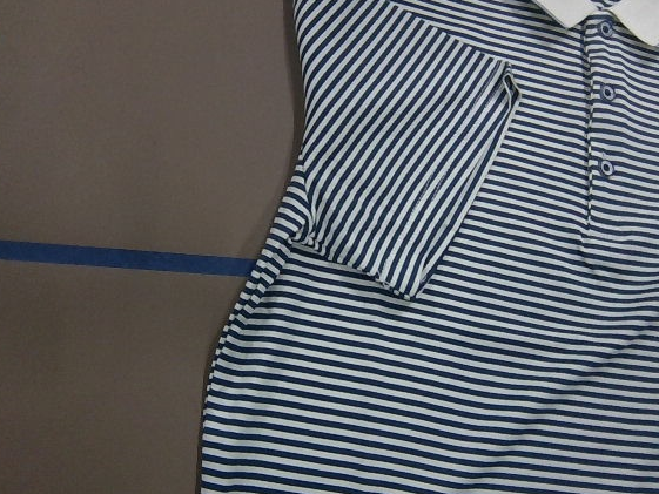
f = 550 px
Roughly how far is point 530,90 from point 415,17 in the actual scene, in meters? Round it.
About 0.09 meters.

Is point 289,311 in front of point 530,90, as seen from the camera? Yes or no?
Yes.

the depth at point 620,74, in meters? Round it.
About 0.36 meters.

